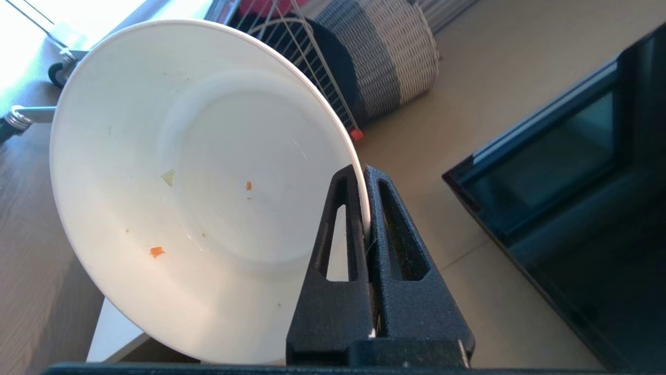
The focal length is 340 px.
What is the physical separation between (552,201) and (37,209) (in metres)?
1.193

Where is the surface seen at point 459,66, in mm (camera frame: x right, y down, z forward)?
(402, -403, 1079)

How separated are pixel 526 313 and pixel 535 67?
26.72 inches

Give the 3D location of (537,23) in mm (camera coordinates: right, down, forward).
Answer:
(615, -508, 1008)

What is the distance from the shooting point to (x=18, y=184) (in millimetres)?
847

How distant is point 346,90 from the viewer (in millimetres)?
911

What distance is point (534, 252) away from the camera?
2.011 ft

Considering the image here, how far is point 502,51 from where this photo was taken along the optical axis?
40.25 inches

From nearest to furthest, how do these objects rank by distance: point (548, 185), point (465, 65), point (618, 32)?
point (548, 185) < point (618, 32) < point (465, 65)

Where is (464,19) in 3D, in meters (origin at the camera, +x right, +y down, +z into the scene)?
(0.463, -0.616, 1.193)

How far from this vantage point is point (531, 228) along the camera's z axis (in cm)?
64.0

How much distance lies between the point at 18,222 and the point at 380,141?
0.969 metres

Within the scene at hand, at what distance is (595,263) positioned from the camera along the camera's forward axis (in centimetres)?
56.0

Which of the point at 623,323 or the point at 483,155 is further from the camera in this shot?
the point at 483,155

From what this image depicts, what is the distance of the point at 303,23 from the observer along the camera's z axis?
753mm

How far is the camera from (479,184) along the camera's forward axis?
0.737 m

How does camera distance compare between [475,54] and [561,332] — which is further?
[475,54]

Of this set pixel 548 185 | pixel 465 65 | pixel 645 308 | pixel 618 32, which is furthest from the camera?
pixel 465 65

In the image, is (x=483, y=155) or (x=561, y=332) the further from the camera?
(x=483, y=155)

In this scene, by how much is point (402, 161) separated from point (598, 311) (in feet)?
1.934

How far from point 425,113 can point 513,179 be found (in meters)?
0.411

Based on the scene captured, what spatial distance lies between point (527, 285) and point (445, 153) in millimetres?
410

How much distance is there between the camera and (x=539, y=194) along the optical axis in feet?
2.195
